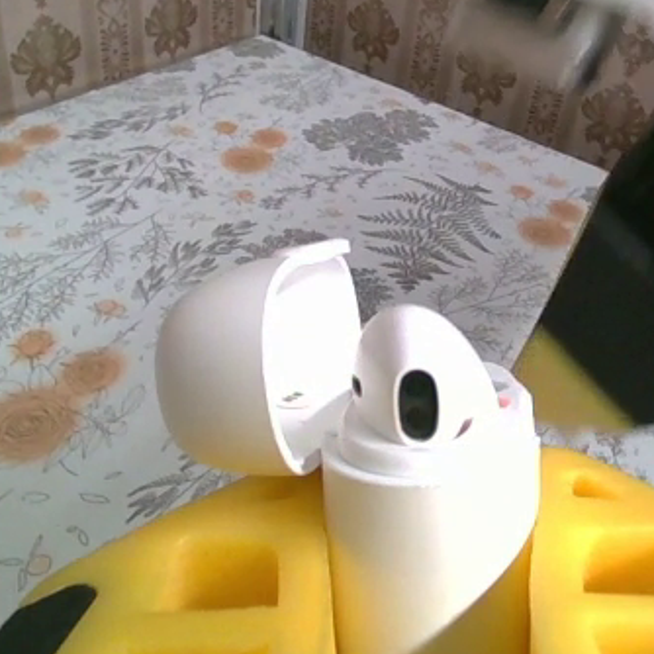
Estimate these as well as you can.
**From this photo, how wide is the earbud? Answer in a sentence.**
I'd estimate 0.012 m.

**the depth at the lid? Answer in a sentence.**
The camera is 0.066 m from the lid.

